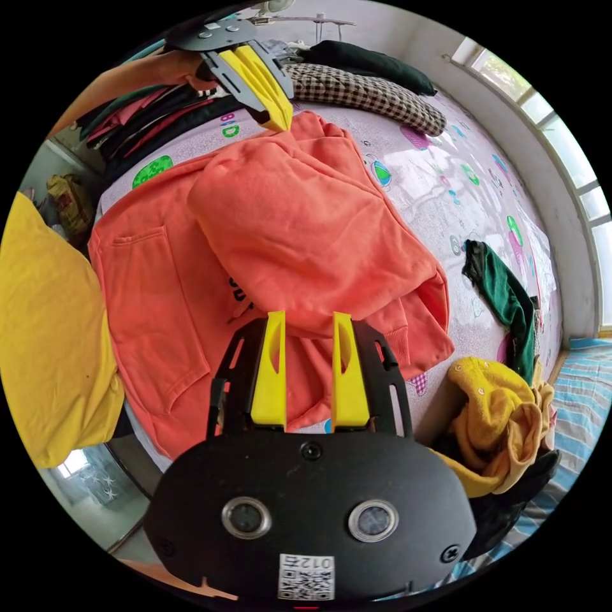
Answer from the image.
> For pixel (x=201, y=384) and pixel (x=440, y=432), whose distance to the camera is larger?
pixel (x=440, y=432)
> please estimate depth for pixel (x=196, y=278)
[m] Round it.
0.26 m
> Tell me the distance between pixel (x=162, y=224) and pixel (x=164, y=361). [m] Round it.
0.26 m
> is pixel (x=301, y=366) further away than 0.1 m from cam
yes
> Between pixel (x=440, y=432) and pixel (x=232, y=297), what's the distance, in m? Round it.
0.55 m
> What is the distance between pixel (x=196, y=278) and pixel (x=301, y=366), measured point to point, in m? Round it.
0.22 m
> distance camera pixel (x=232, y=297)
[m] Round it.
0.27 m
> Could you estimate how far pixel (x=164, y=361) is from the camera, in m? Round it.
0.24 m
